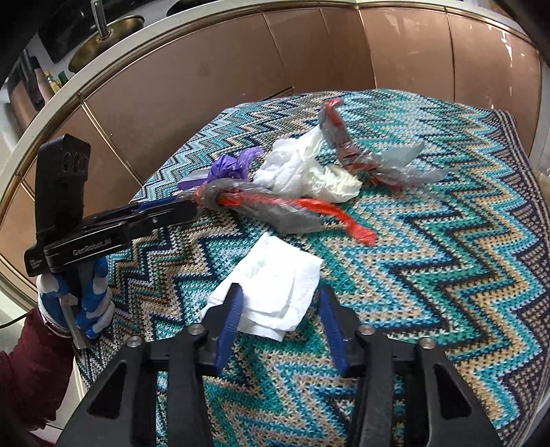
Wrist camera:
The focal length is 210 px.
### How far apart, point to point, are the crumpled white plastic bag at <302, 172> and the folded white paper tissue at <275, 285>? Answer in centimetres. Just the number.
8.3

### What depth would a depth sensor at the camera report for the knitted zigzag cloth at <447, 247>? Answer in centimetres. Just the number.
11.0

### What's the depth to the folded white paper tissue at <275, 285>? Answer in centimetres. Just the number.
11.9

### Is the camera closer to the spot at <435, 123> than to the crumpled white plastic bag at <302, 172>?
No

